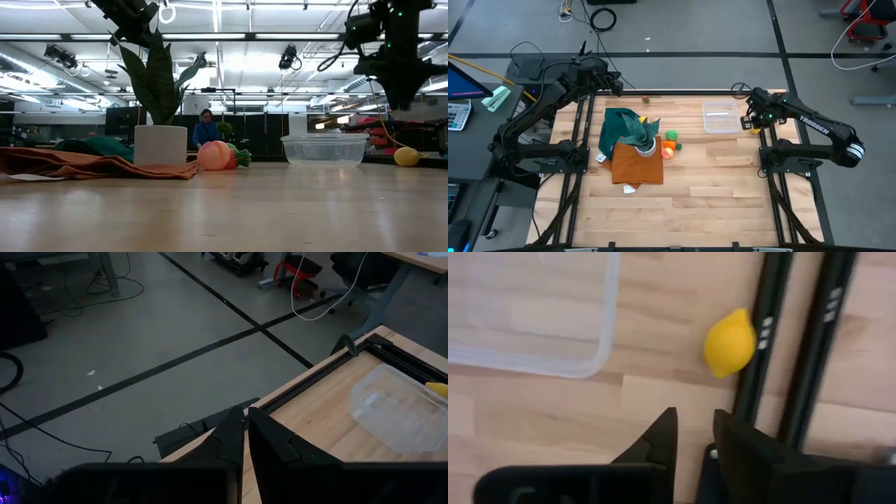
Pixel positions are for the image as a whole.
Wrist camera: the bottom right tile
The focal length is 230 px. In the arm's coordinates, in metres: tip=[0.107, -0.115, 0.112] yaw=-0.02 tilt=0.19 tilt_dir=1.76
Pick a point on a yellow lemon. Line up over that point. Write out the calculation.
Yellow lemon: at (729, 343)
Spot straight below the gripper: (685, 377)
Error right in the picture ≈ 0.037 m
Error up in the picture ≈ 0.036 m
Picture right, in the arm's axes = (cos(yaw), sin(yaw)) = (cos(-0.02), sin(-0.02)) = (1.000, -0.020)
Picture up, in the arm's axes = (-sin(yaw), cos(yaw)) = (0.020, 1.000)
Move = error right × picture right + error up × picture up = 0.037 × (1.000, -0.020) + 0.036 × (0.020, 1.000) = (0.038, 0.035) m
New position = tip + move = (0.107, -0.115) + (0.038, 0.035) = (0.145, -0.080) m
Length of the move = √(0.038² + 0.035²) = 0.052 m
Lined up before moving (within 0.02 m)? 0.052 ≥ 0.02, so no
